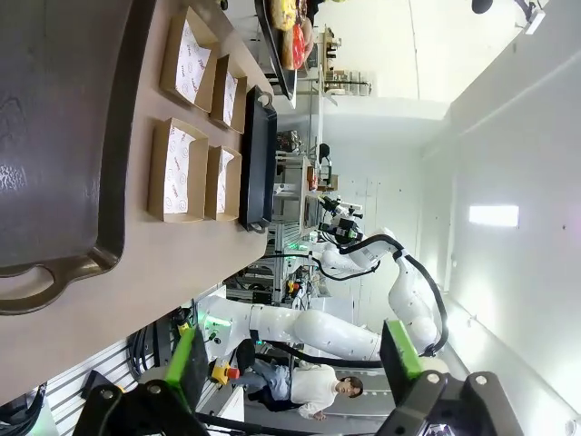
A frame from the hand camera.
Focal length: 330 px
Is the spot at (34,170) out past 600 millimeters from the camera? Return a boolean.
false
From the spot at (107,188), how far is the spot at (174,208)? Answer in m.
0.184 meters
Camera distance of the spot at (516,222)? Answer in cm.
238.1 centimeters
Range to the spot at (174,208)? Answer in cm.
50.5 centimeters
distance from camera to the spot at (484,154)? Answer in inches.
120.8 inches
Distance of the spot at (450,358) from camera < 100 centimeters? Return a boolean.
false
